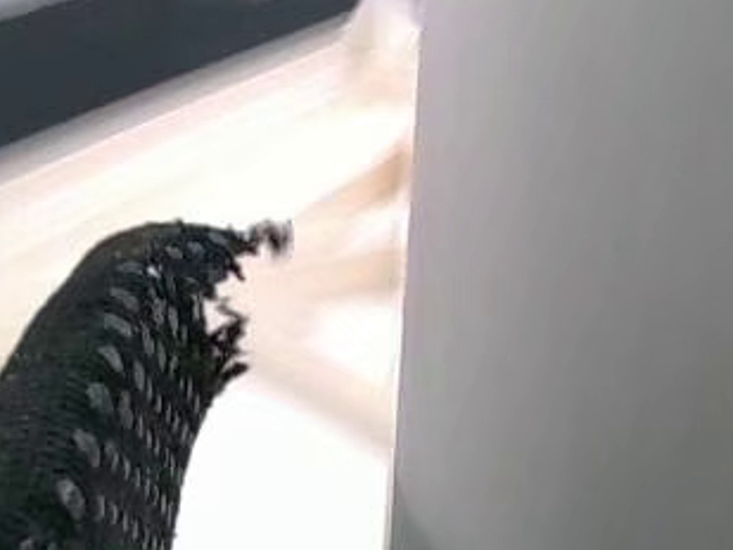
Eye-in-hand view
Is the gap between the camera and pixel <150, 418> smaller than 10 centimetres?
Yes
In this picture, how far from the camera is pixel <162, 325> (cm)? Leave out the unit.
8
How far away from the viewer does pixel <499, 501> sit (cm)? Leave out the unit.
6
